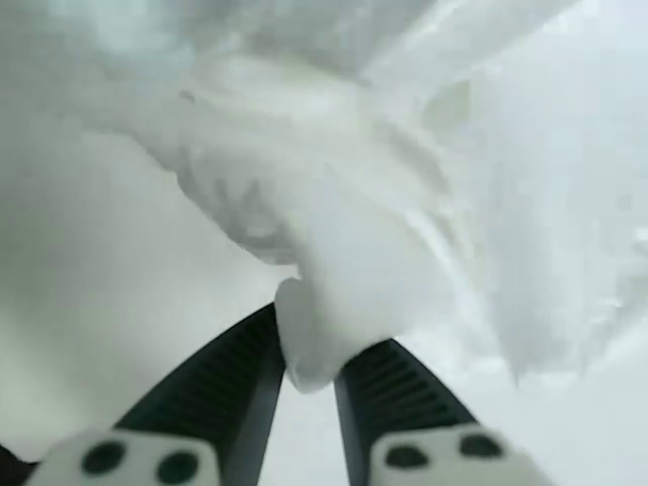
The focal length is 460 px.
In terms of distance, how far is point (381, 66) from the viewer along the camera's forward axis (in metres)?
0.13

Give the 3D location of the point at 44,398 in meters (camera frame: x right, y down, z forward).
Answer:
(-0.130, 0.070, 0.205)

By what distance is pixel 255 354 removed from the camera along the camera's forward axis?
0.10 m

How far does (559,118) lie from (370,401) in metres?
0.10

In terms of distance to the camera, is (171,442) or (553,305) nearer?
(171,442)

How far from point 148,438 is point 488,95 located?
120 millimetres

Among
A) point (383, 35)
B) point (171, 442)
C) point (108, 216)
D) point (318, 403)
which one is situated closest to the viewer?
point (171, 442)

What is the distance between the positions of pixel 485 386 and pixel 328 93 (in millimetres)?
128

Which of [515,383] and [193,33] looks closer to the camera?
[193,33]

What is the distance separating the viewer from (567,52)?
124 mm

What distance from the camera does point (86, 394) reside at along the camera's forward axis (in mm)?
202

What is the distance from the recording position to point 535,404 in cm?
18.8

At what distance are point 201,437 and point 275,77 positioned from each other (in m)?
0.10

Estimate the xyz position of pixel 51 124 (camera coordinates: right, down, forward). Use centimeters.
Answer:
(-8.8, -3.7, 14.4)

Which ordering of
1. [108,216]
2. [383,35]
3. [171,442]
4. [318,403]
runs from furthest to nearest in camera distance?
[318,403] → [108,216] → [383,35] → [171,442]

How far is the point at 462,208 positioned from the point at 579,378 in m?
0.09

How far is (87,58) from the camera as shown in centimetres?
13.4

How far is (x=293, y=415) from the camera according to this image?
0.20m

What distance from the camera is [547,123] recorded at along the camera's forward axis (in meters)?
0.13

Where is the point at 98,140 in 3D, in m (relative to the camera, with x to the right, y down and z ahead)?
(-0.074, -0.033, 0.145)

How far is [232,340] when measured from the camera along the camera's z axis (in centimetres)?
10.9

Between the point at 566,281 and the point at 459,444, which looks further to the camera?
the point at 566,281

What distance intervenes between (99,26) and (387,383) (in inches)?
4.85
